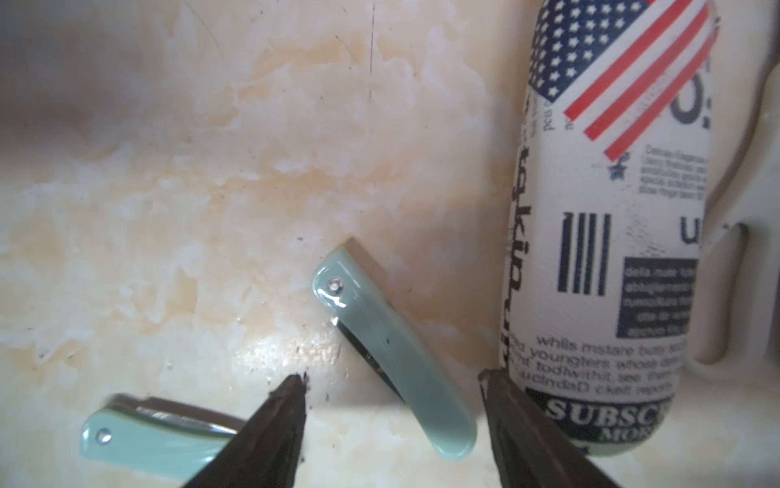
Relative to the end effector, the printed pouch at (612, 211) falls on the right.
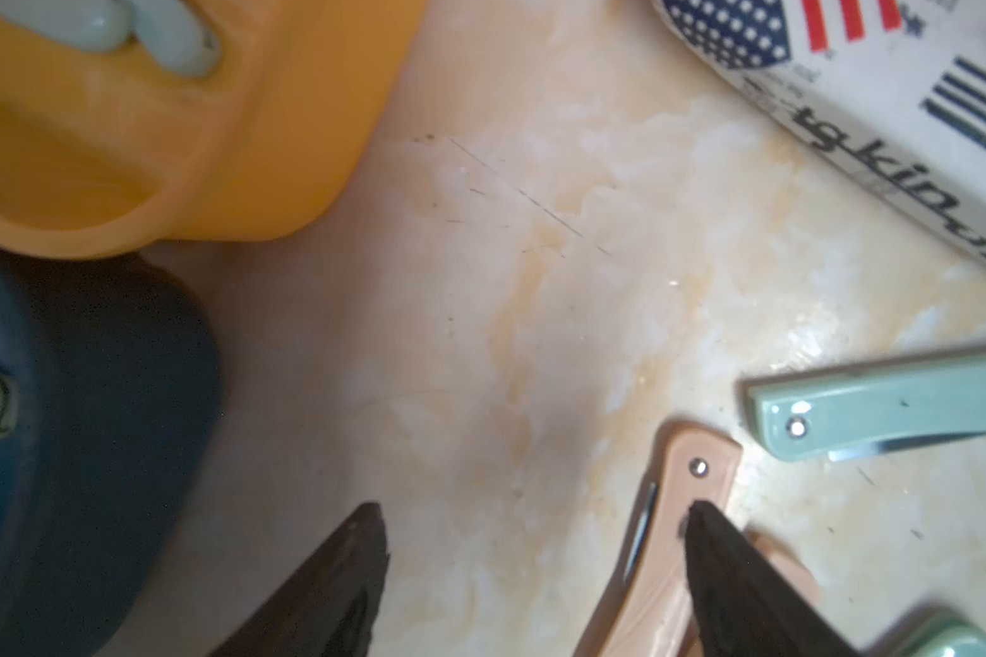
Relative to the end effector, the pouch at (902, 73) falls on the right.
